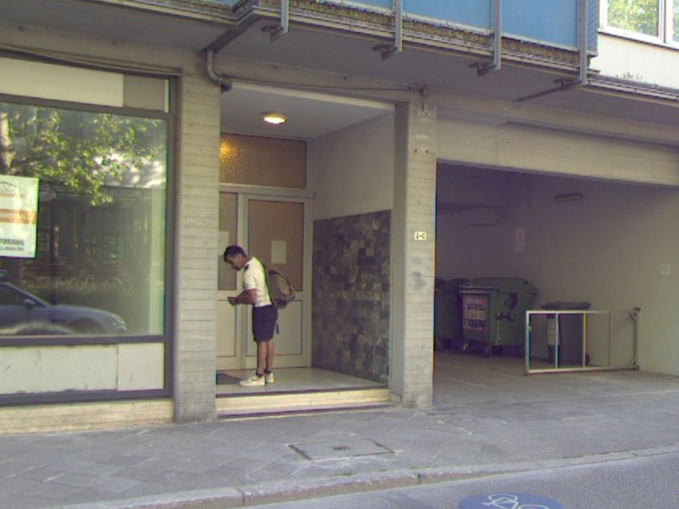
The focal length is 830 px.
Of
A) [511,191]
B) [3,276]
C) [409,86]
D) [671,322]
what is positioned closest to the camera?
[409,86]

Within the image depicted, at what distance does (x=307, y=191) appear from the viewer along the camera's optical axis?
11604mm

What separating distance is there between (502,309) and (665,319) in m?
3.25

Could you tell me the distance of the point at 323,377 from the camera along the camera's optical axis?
9996 millimetres

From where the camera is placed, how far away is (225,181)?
1107 cm

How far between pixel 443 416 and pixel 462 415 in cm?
29

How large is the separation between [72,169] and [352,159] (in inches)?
197

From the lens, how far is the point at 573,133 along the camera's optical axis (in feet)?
36.9

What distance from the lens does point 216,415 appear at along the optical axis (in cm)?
835

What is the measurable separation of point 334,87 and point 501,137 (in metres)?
2.70

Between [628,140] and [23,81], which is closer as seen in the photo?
[23,81]

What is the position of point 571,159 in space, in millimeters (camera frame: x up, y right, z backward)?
(1246, 3204, -11281)

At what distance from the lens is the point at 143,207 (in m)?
8.93

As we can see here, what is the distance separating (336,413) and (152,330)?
6.63 feet

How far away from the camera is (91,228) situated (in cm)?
1211

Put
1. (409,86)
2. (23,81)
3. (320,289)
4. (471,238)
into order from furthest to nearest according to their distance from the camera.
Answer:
(471,238), (320,289), (409,86), (23,81)

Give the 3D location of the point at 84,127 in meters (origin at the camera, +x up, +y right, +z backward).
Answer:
(1.32, -2.75, -9.29)

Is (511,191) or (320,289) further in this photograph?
(511,191)

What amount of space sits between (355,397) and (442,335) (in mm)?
8272

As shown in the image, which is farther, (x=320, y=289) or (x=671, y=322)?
(x=671, y=322)

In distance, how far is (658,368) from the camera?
12.5 metres

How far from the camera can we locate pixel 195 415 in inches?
328

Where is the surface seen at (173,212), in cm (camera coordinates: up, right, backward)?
(39, -161, -829)
